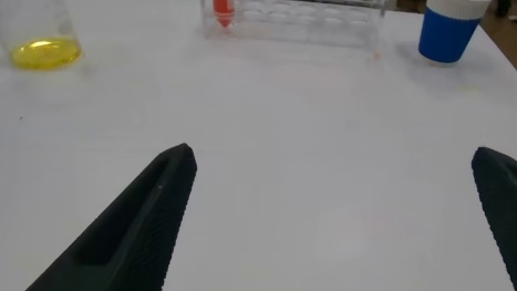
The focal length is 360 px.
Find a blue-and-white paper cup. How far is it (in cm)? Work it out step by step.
Location: (454, 13)
Edges: (424, 17), (473, 29)
Apparent size = √((473 − 424)² + (29 − 17)²) = 50 px
Physical size ≈ 6.3 cm
Distance from the camera = focal length × physical size / apparent size = 360 × 6.3 / 50 = 45.4 cm
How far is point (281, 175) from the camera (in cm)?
32.0
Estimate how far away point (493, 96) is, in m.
0.445
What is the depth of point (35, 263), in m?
0.240
